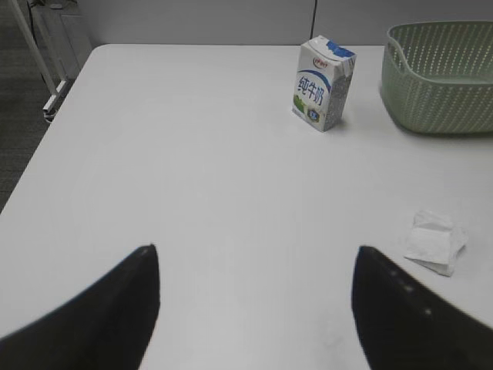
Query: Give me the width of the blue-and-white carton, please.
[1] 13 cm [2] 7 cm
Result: 2
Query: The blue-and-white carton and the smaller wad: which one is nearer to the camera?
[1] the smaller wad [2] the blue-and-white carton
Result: 1
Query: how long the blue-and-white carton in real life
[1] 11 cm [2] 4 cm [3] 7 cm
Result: 1
